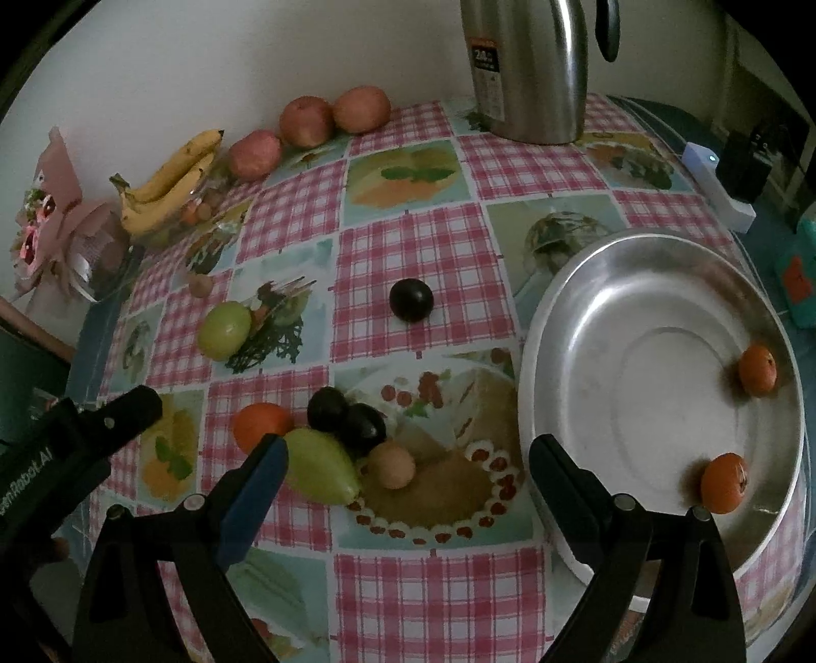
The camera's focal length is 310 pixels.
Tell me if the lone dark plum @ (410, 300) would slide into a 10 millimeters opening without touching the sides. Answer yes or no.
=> no
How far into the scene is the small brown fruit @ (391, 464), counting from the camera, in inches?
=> about 6 inches
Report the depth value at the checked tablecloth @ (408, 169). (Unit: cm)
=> about 27 centimeters
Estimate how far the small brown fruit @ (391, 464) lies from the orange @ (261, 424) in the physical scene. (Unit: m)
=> about 0.08 meters
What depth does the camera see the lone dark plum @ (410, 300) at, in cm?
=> about 19 centimeters
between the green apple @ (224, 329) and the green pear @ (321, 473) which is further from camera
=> the green apple
